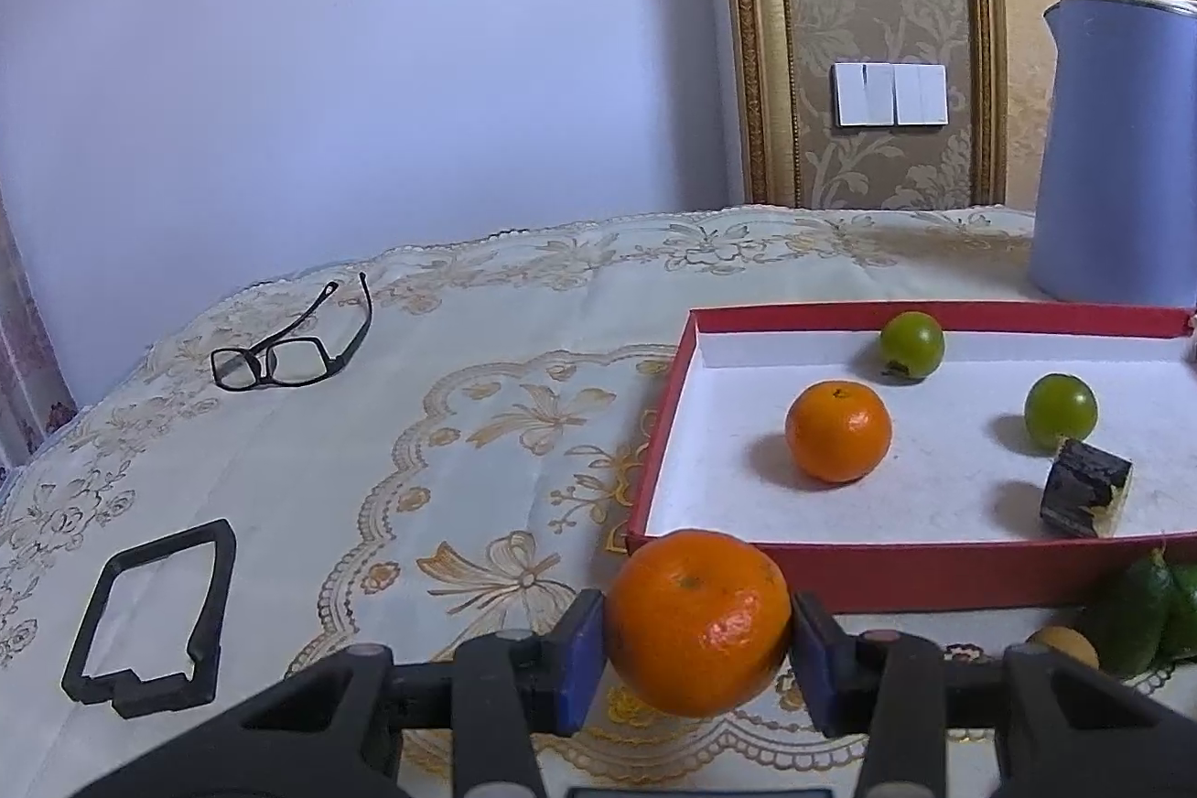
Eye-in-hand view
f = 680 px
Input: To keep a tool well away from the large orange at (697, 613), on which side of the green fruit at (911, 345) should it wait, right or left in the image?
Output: right
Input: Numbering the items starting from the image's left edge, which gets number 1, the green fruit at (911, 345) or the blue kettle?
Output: the green fruit
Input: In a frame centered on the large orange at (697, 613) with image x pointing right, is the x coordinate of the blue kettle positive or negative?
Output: positive
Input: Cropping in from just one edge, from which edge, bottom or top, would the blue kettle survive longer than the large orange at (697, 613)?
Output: bottom
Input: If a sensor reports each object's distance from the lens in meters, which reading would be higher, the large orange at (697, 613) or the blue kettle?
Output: the blue kettle
